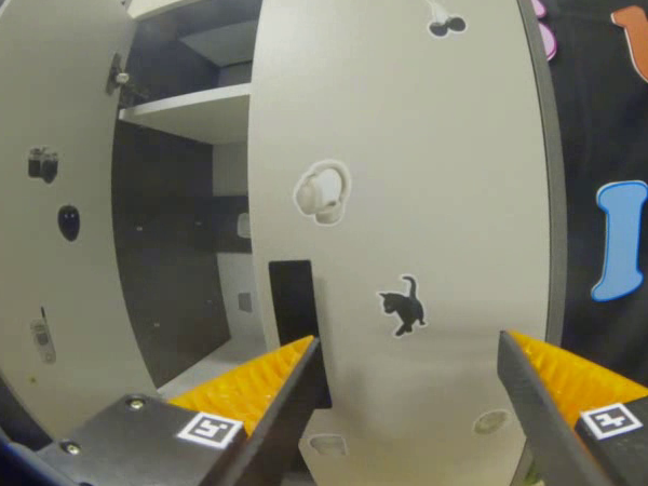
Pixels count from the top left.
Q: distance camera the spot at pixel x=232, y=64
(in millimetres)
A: 594 millimetres.
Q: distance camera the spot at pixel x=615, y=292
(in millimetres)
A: 568 millimetres.
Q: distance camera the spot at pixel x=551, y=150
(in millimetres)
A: 241 millimetres.
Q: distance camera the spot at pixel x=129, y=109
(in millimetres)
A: 387 millimetres.
